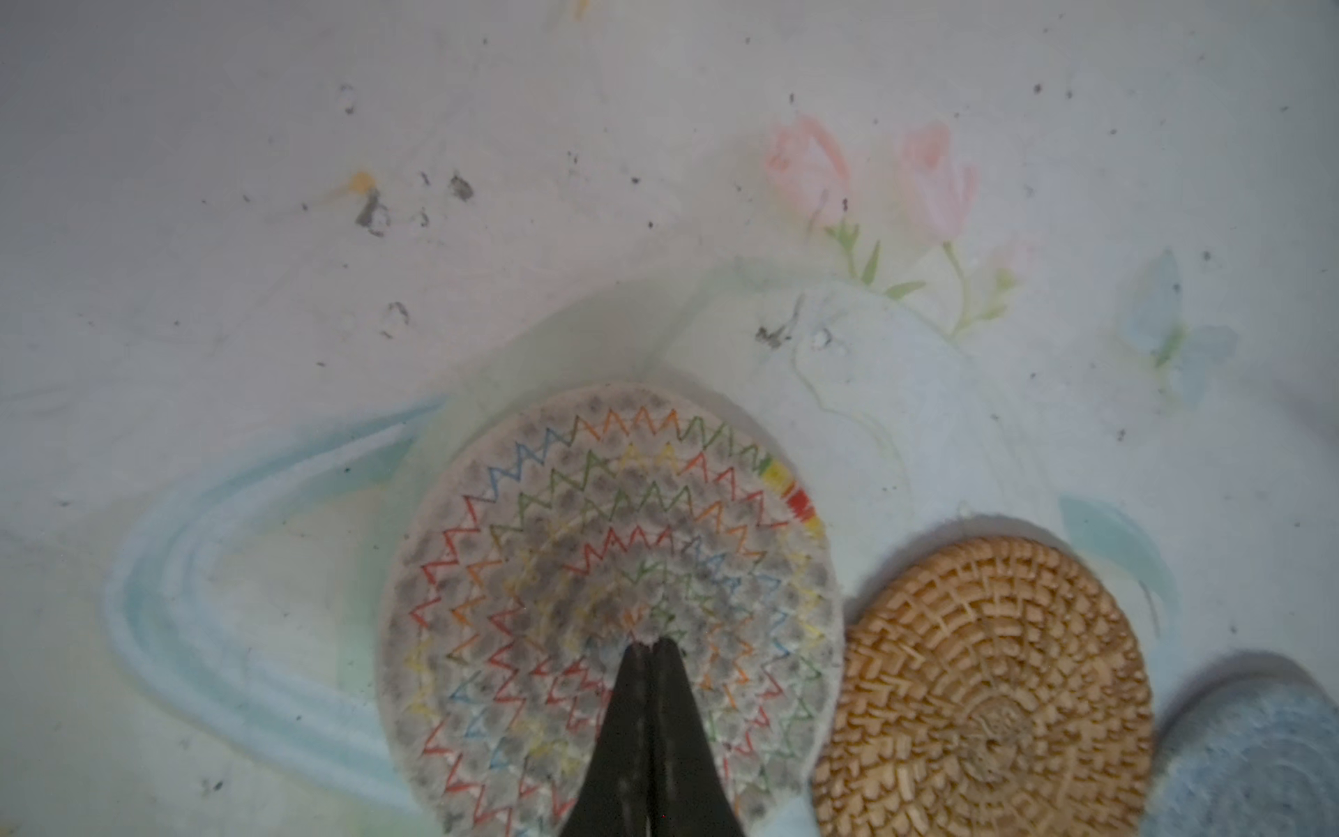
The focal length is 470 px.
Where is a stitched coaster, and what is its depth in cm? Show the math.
Position in the image: (611, 524)
Opposite edges: (382, 617), (840, 599)
Apparent span = √((840 - 382)² + (617 - 599)²) = 458 px
Real span ≈ 10.3 cm
Distance from the camera = focal length × real span / apparent span = 470 × 10.3 / 458 = 10.6 cm
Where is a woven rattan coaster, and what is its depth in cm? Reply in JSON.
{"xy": [992, 730], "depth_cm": 12.7}
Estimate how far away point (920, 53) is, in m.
0.128
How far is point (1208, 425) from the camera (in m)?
0.148
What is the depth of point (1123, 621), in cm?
13.5
